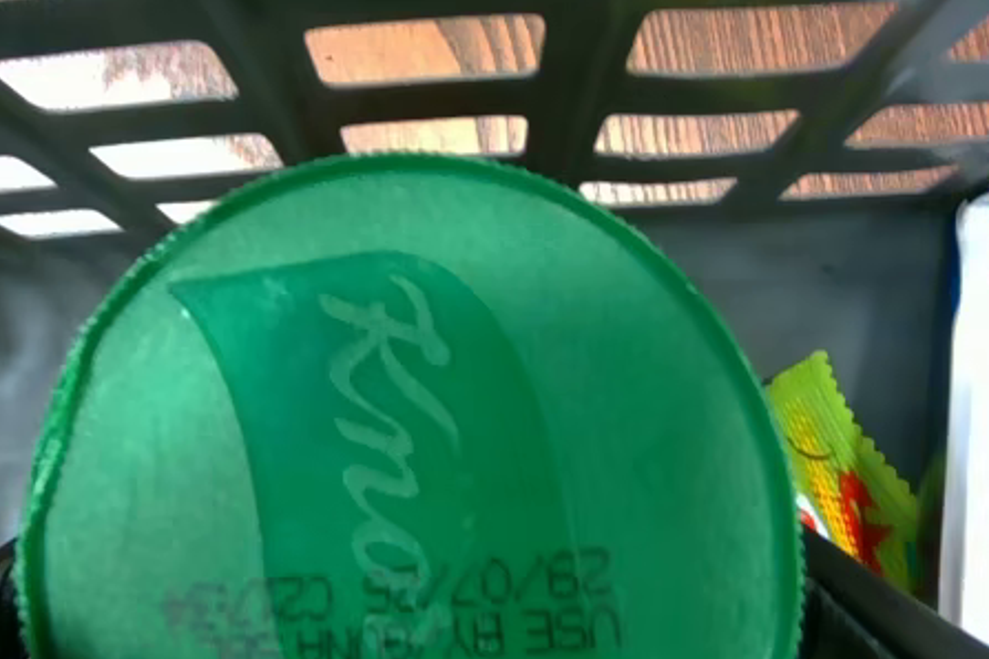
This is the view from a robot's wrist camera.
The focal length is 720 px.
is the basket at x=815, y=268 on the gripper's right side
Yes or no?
yes
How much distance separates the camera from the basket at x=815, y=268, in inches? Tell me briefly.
I'd estimate 5.5 inches.
